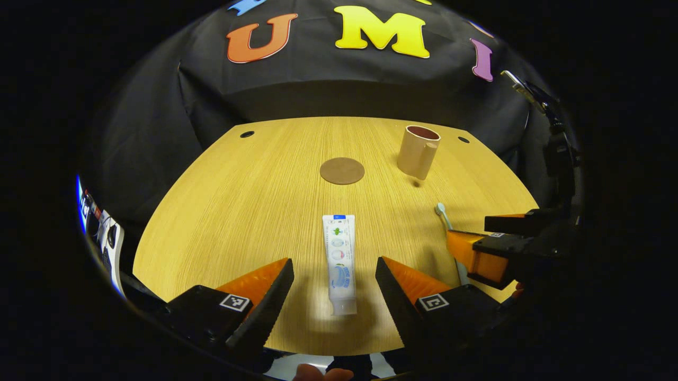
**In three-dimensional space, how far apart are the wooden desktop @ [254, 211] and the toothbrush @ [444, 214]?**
Around 29.7cm

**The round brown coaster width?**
Around 8.4cm

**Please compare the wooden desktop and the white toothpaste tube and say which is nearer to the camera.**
The white toothpaste tube

